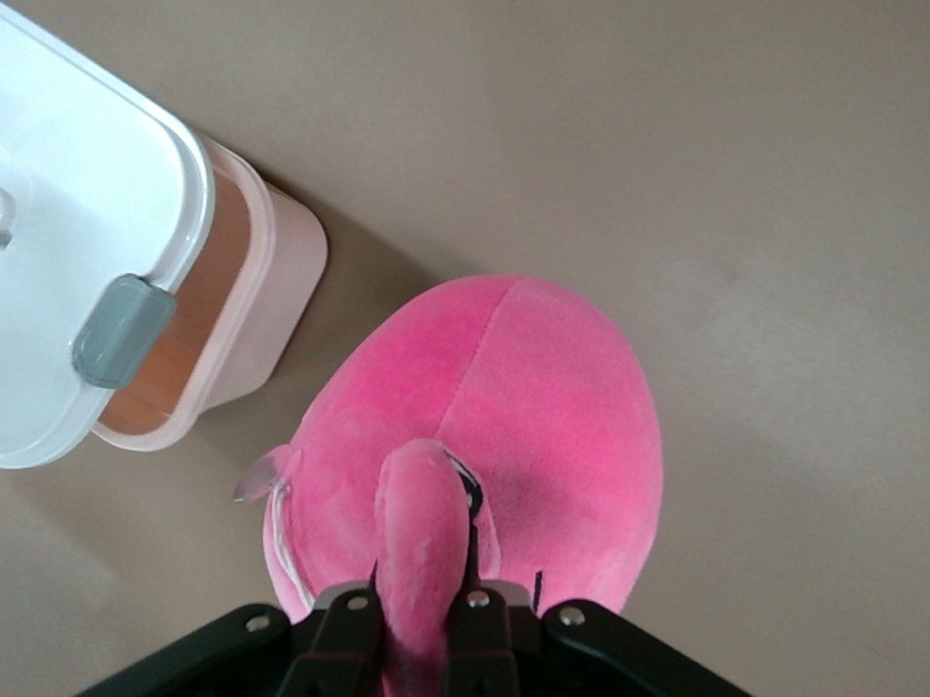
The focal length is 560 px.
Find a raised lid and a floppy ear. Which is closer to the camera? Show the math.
Raised lid: pixel (71, 218), depth ≈ 33.8 cm
Floppy ear: pixel (422, 508), depth ≈ 12.8 cm
Comparison: 12.8 < 33.8
Closer to the camera: floppy ear
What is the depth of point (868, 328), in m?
0.415
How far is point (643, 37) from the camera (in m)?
0.441
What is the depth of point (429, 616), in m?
0.109
